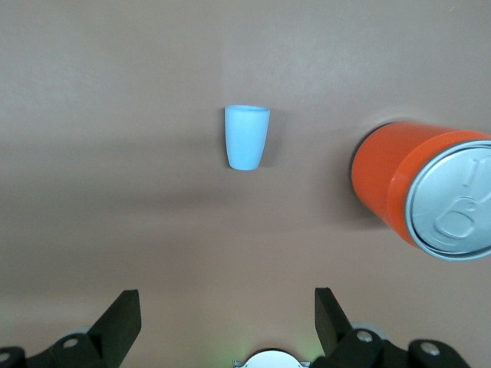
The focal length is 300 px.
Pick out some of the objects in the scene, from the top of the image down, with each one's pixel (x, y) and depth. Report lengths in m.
1. light blue cup: [246, 126]; 0.495 m
2. orange soda can: [430, 184]; 0.382 m

